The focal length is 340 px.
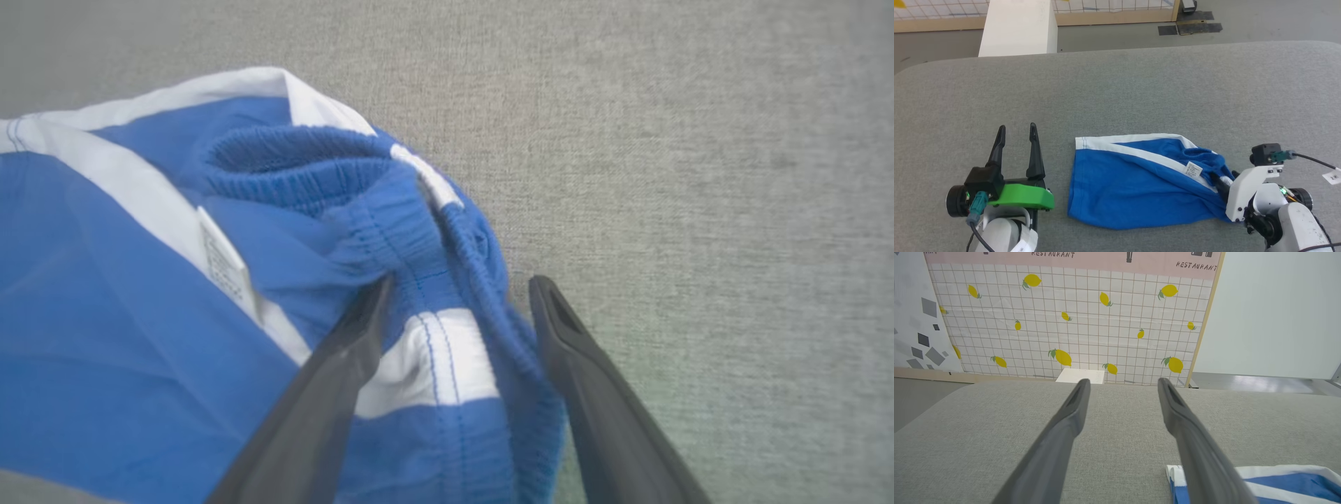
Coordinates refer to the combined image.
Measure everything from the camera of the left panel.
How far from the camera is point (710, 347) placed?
0.315ft

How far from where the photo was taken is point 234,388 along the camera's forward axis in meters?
0.10

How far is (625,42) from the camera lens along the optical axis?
0.12 metres

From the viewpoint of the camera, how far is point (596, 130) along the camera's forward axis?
116 millimetres

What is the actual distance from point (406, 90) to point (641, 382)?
13.1 centimetres

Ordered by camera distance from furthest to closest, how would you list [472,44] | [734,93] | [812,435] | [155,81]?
[155,81]
[472,44]
[734,93]
[812,435]

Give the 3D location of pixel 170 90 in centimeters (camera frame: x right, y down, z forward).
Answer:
(-12.2, -7.1, 14.7)

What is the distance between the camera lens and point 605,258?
107 mm

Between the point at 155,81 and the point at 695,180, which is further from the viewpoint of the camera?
the point at 155,81

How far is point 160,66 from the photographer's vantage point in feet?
0.58

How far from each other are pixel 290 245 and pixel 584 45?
0.401ft

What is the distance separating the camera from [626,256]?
0.346ft

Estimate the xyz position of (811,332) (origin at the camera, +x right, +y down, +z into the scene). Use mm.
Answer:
(101, 22, 91)

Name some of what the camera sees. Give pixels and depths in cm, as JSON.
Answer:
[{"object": "garment", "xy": [140, 337], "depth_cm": 10.6}, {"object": "label", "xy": [223, 269], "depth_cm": 9.4}, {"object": "gathered waistband", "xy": [315, 169], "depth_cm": 9.7}]

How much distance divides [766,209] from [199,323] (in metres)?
0.17

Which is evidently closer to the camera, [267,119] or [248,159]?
[248,159]

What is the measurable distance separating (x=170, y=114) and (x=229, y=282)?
4.03 inches

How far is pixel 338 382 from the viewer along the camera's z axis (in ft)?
0.23
